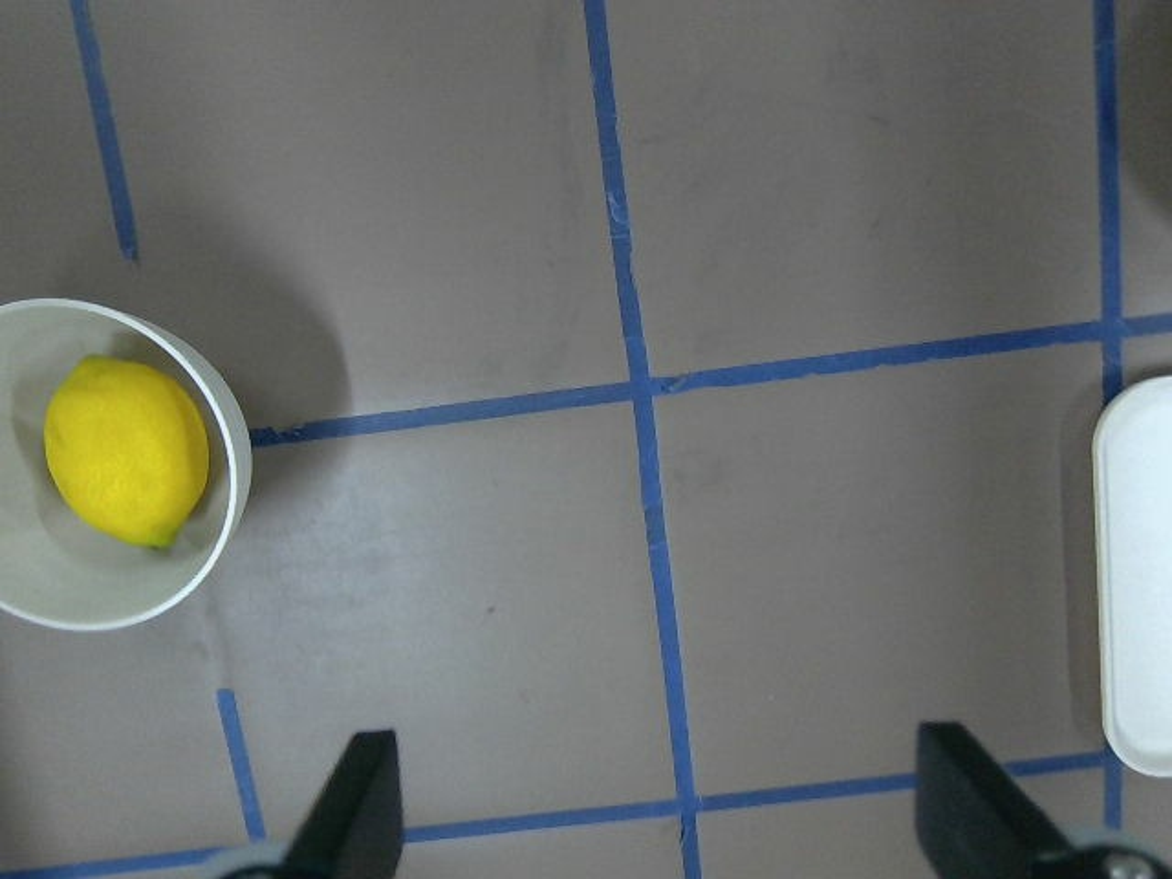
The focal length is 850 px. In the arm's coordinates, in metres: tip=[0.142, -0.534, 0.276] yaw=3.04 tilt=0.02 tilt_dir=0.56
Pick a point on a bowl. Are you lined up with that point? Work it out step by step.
Bowl: pixel (112, 605)
Going straight down, the gripper lands at: (623, 483)
Offset right in the picture ≈ -0.242 m
Offset up in the picture ≈ -0.045 m
Picture right, in the arm's axes = (cos(yaw), sin(yaw)) = (cos(3.04), sin(3.04)) = (-0.995, 0.101)
Picture up, in the arm's axes = (-sin(yaw), cos(yaw)) = (-0.101, -0.995)
Move = offset right × picture right + offset up × picture up = -0.242 × (-0.995, 0.101) + (-0.045) × (-0.101, -0.995) = (0.245, 0.020) m
New position = tip + move = (0.142, -0.534) + (0.245, 0.020) = (0.387, -0.514) m
Length of the move = √(0.245² + 0.020²) = 0.246 m
Lined up (within 0.02 m)? 0.246 ≥ 0.02, so no
